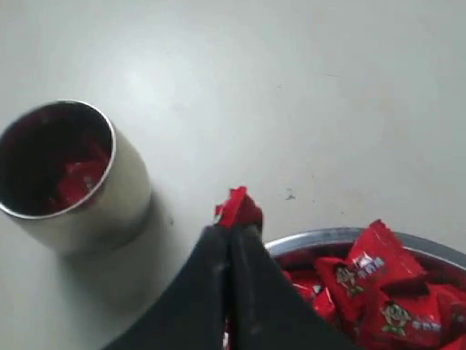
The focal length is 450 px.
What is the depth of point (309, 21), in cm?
35.6
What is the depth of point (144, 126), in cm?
32.6
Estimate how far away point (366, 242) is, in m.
0.222
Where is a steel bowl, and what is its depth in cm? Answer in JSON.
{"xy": [297, 251], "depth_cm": 23.4}
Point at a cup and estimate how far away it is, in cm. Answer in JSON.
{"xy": [65, 175], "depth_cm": 26.2}
